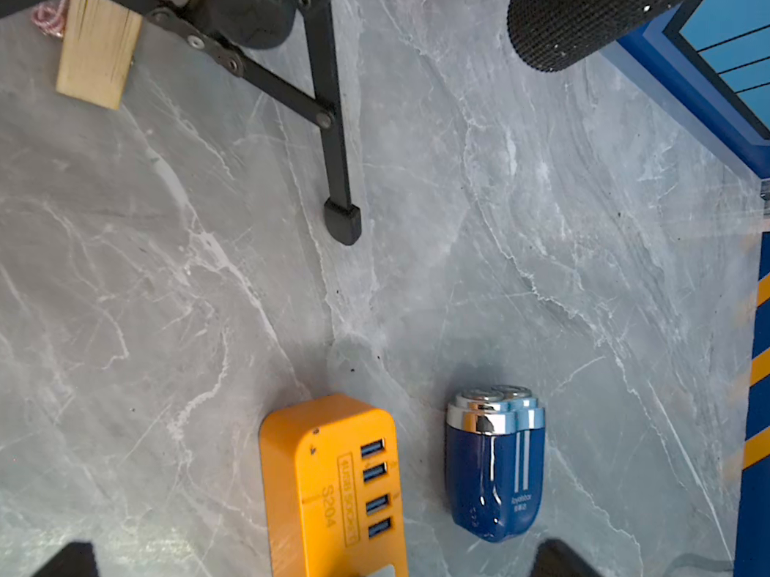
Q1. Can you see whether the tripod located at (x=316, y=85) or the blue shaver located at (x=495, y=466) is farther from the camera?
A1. the blue shaver

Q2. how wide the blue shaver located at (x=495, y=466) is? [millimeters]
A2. 53 mm

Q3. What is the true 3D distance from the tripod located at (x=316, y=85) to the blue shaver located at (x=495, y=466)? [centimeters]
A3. 18.6 cm

